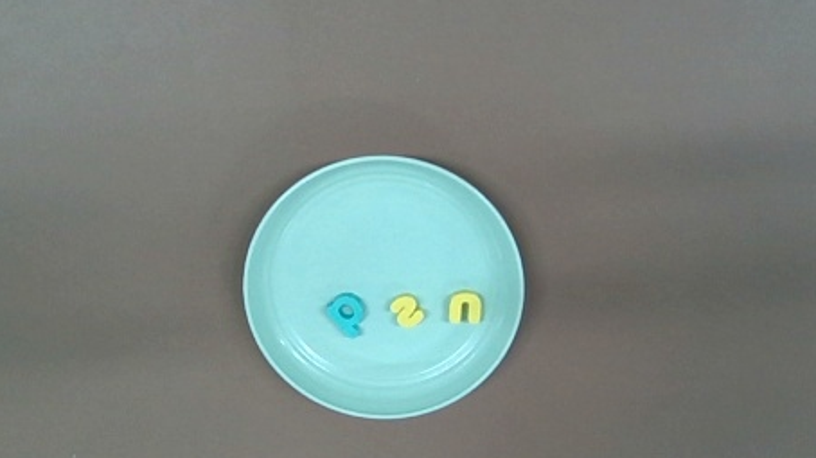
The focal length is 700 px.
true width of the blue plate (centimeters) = 19.9
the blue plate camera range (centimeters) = 51.2
